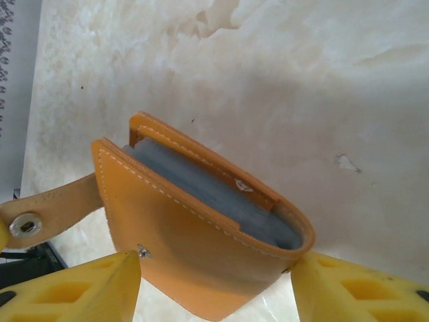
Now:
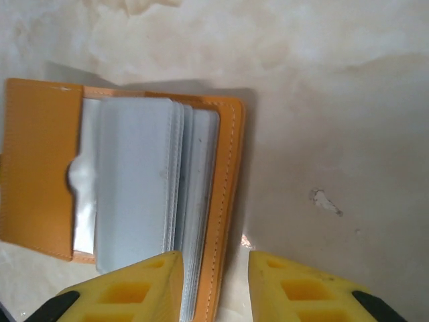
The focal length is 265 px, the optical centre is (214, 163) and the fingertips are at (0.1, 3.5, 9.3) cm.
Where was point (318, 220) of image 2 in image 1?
[342, 178]
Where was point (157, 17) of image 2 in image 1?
[221, 37]
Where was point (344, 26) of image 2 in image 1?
[361, 31]
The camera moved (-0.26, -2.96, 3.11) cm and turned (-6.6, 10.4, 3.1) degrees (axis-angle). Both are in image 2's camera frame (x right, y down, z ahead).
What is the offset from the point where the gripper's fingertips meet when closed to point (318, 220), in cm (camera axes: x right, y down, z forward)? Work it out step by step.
Same point in image 1: (342, 178)
Lens distortion: small
Corrected for the turn = (342, 178) rotated by (6.6, -10.4, -3.1) degrees = (287, 142)
Disparity in y = 142 - 220 = -78 px
Pixels from centre = 142 - 163 = -21 px
Depth = (focal length × move down - pixels from centre × move ahead) / disparity = (265 × (-2.96) - (-21) × 3.11) / (-78) = (-784.4 - (-65.31)) / (-78) = -719.09 / (-78) = 9.2 cm
Right of the camera = (x - centre x) × depth / focal length = (318 - 214) × 9.2 / 265 = 3.6 cm
Down from the camera = (y - centre y) × depth / focal length = (220 - 163) × 9.2 / 265 = 2.0 cm
Offset = (right, down, depth) - fingertips = (3.6, 2.0, 9.2) - (0.1, 3.5, 9.3) = (3.5, -1.5, -0.1) cm
If I closed now, would that point be between the fingertips? maybe
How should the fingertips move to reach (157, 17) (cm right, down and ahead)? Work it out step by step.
Same point in image 1: (221, 37)
Lens distortion: small
Corrected for the turn = (221, 37) rotated by (6.6, -10.4, -3.1) degrees = (163, -4)
Disparity in y = -4 - 17 = -21 px
Pixels from centre = -4 - 163 = -167 px
Depth = (focal length × move down - pixels from centre × move ahead) / disparity = (265 × (-2.96) - (-167) × 3.11) / (-21) = (-784.4 - (-519.37)) / (-21) = -265.03 / (-21) = 12.6 cm
Right of the camera ≈ -2.8 cm
Down from the camera ≈ -7.1 cm
Offset = (right, down, depth) - fingertips = (-2.8, -7.1, 12.6) - (0.1, 3.5, 9.3) = (-2.9, -10.6, 3.3) cm
If I closed now, would that point be between the fingertips? no
